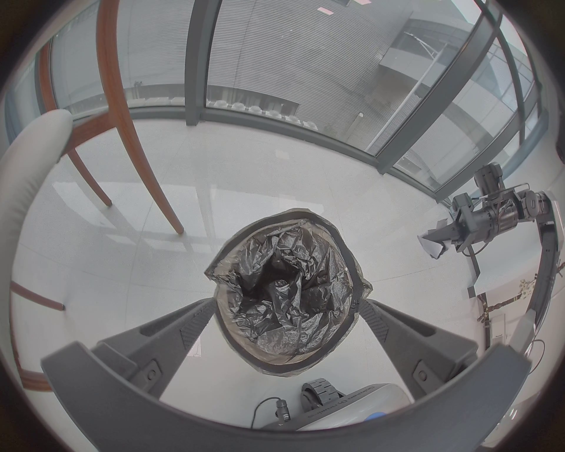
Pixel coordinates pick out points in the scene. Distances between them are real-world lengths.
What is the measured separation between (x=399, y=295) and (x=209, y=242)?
89.5 centimetres

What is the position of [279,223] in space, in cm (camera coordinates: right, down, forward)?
(-0.4, -0.4, 28.0)

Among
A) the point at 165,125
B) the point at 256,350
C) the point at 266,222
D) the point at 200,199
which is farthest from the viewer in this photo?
the point at 165,125

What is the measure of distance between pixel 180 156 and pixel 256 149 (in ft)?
1.27

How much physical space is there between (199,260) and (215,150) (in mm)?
543

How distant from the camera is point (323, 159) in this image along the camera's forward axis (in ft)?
3.04

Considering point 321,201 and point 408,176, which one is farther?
point 408,176

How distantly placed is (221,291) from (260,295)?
8.1 cm

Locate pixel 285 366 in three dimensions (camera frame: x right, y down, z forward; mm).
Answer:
(5, 214, 183)

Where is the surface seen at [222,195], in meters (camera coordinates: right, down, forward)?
(-0.232, -0.118, 0.571)

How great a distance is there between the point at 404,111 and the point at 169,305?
1.68m

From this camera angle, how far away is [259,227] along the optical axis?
26.3 centimetres

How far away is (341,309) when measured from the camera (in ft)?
0.79

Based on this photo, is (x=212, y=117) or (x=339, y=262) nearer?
(x=339, y=262)

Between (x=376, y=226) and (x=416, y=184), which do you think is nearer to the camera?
(x=376, y=226)

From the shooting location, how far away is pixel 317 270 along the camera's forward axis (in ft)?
0.92

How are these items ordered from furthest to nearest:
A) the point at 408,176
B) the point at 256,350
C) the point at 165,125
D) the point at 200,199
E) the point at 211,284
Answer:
the point at 408,176
the point at 165,125
the point at 200,199
the point at 211,284
the point at 256,350

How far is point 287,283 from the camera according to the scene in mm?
268

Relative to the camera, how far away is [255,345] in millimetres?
186

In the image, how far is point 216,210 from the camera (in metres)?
0.53

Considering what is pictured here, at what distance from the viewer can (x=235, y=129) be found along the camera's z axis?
2.650 ft

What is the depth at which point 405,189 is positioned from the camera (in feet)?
4.12

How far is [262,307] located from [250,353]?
0.249ft
